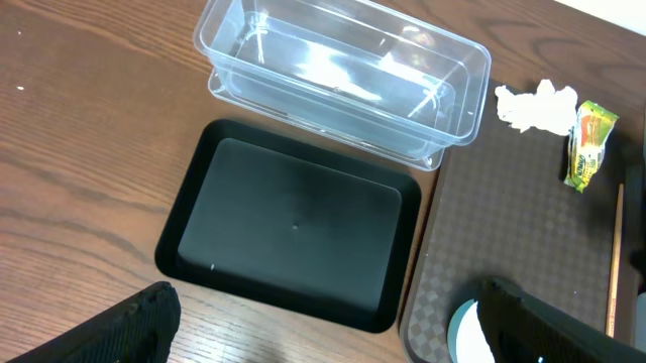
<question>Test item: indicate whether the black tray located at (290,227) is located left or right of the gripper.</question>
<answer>left</answer>
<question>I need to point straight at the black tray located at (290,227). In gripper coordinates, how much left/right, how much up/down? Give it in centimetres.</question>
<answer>left: 4.3 centimetres, down: 15.4 centimetres</answer>
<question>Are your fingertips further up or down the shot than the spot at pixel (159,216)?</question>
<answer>down</answer>
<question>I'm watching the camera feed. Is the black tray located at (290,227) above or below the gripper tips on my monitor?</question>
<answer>above</answer>
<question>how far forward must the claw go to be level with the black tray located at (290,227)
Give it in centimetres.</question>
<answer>26.3 centimetres</answer>
